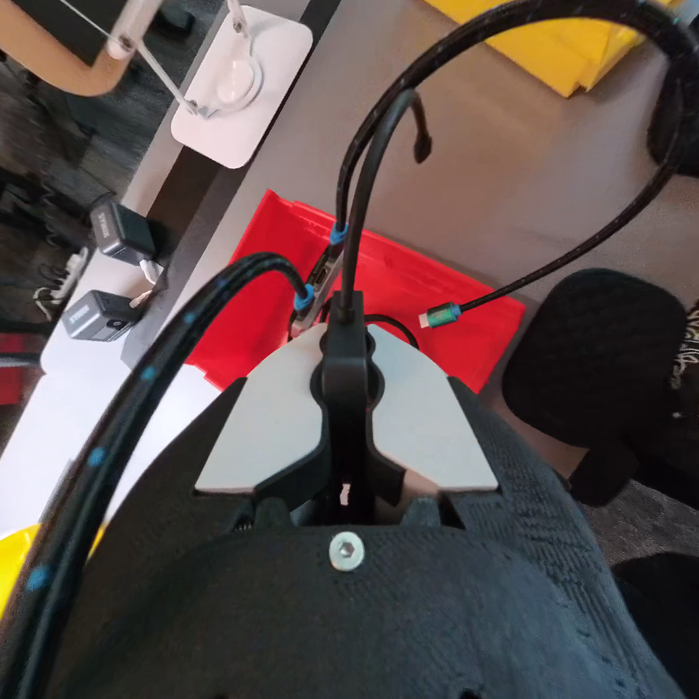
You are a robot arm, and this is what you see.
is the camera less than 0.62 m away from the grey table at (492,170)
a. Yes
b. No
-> a.
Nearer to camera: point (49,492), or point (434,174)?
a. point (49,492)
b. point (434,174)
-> b.
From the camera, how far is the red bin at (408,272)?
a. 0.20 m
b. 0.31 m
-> b.
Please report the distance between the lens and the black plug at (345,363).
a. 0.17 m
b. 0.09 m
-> b.
